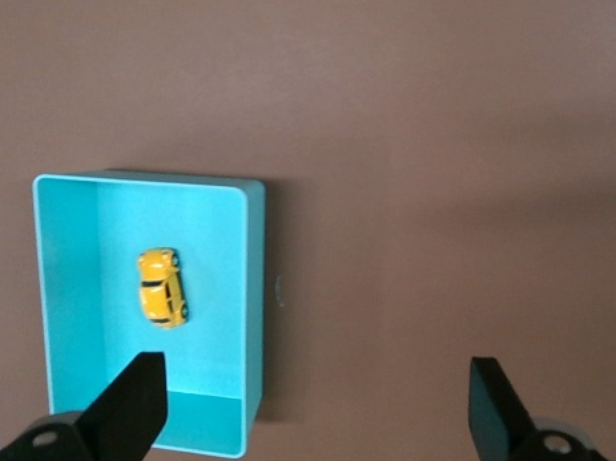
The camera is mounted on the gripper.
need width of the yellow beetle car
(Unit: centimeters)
Somewhere near 4.9 centimetres.
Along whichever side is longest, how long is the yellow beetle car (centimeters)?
Roughly 10.2 centimetres at its longest.
